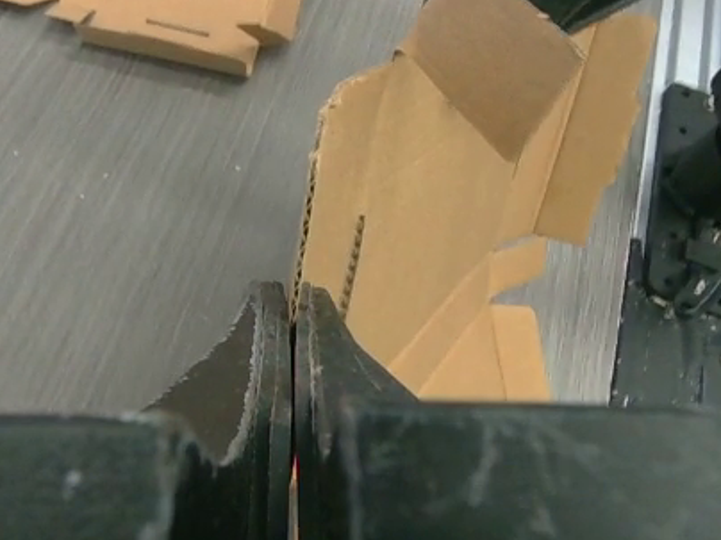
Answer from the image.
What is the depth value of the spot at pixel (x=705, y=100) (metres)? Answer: 0.596 metres.
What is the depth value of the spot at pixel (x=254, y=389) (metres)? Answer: 0.088 metres.
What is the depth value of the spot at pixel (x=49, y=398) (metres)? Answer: 0.408 metres.
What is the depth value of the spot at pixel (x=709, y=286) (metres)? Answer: 0.521 metres.
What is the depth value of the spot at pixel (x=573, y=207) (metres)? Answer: 0.372 metres.
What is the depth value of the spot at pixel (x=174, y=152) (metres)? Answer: 0.483 metres.
